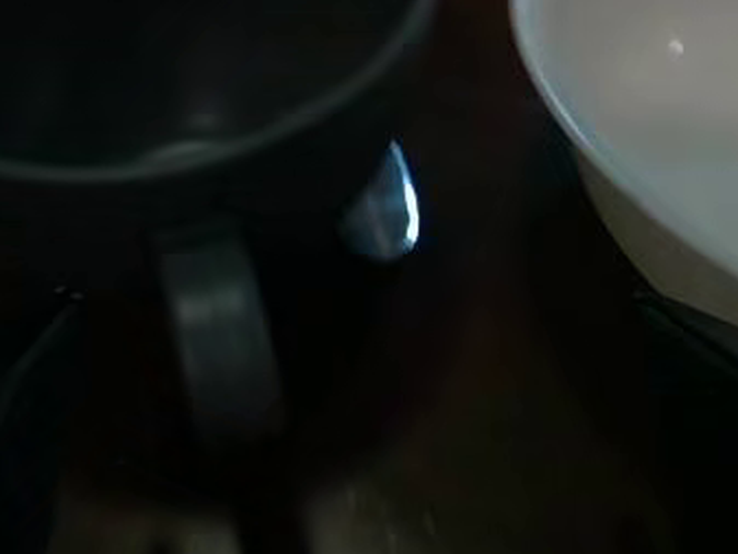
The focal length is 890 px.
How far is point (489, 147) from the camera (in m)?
0.191
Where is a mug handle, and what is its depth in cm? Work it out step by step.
Location: (202, 263)
Edges: (197, 228), (246, 442)
Apparent span = sqrt((246 - 197)^2 + (442 - 228)^2) = 220 px
Real span: about 2.6 cm
Depth = focal length * real span / apparent span = 890 * 2.6 / 220 = 10.5 cm
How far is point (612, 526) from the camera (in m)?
0.132
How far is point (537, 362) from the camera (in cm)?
15.2
